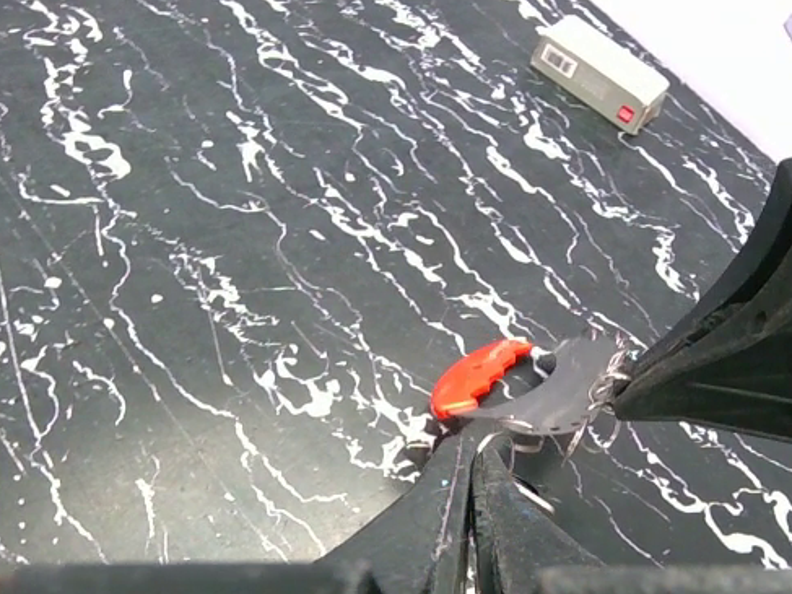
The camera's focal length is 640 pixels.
Q1. For a two-finger grasp, how wide is the red grip @ (459, 391), in cm? Leave out the unit.
A1. 2.3

Q2. Depth of the red grip @ (459, 391) from the viewer, in cm? Leave out the unit.
A2. 34.0

